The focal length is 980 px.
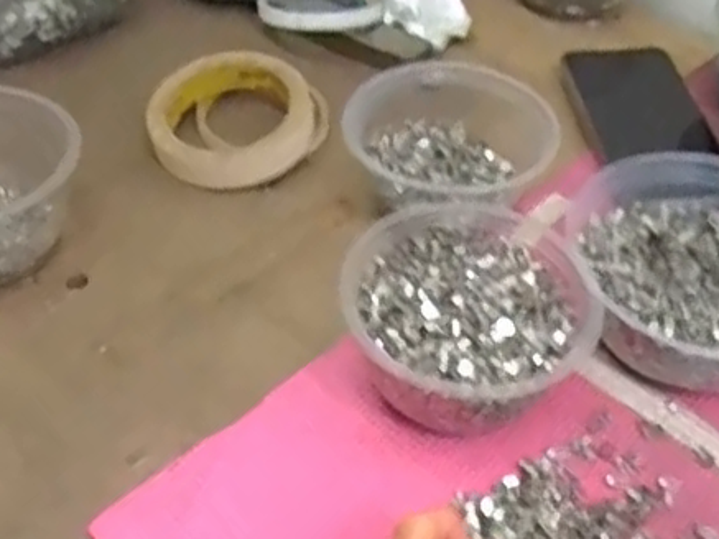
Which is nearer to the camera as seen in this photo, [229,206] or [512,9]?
[229,206]

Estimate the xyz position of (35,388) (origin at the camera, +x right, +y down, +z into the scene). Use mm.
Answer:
(-159, 58, 485)

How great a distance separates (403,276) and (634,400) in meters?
0.13

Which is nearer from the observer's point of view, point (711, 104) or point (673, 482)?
point (673, 482)

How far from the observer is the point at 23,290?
0.52m

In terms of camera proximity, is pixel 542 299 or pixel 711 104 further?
pixel 711 104

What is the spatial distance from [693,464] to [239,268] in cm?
25.7

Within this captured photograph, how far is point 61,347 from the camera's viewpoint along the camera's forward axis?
501 mm

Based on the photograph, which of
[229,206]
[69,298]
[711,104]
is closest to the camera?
[69,298]

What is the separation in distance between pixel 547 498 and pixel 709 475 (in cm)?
8.1

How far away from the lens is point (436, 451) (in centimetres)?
46.0

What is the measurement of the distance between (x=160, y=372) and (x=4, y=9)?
0.29 metres

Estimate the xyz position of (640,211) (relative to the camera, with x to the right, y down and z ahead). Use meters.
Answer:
(0.149, -0.031, 0.512)

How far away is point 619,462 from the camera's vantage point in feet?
1.46

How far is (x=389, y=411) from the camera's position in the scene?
1.532ft

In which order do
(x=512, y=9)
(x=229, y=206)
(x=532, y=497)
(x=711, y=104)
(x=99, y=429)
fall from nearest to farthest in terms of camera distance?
(x=532, y=497) < (x=99, y=429) < (x=229, y=206) < (x=711, y=104) < (x=512, y=9)

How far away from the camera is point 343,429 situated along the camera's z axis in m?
0.46

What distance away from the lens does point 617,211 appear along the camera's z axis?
50.7 centimetres

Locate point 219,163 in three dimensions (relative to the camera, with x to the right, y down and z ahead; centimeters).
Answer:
(-8.1, -6.2, 57.2)

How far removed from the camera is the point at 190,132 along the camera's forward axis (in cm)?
62.2

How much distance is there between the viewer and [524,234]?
0.55 m

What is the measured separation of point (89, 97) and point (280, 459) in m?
0.36
